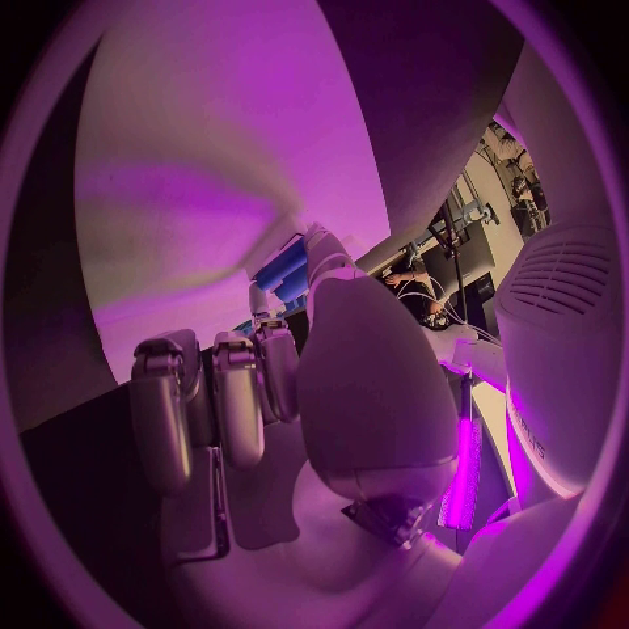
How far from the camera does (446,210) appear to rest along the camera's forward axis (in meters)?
0.576

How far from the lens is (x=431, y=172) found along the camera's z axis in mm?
150

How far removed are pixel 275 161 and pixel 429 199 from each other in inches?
11.76

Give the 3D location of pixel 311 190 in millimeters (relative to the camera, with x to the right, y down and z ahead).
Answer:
(1, -62, 100)

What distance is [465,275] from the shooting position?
102.7 centimetres

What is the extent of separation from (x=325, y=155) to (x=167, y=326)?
0.181 meters

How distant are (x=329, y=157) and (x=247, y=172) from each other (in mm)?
46

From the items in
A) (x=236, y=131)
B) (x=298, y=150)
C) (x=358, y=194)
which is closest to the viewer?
(x=236, y=131)

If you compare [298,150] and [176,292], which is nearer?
[298,150]

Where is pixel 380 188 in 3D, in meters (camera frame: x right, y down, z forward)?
(0.064, -0.091, 0.136)

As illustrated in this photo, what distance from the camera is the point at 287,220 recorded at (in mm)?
112

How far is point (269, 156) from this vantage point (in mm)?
64

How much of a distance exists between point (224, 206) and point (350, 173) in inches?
3.19

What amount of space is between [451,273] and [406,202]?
1.331m

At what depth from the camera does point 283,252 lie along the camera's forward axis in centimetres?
12.1

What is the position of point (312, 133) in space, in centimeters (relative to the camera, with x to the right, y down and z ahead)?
(0.1, -6.5, 6.3)

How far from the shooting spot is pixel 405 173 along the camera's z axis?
133mm

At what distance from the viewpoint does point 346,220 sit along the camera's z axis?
16.4 cm

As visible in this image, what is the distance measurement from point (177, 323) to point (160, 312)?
0.131 feet

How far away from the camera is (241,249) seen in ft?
0.384

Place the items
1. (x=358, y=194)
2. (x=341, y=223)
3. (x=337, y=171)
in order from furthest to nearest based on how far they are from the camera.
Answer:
(x=341, y=223), (x=358, y=194), (x=337, y=171)

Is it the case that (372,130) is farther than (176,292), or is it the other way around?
(176,292)

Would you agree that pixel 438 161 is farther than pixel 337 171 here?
Yes
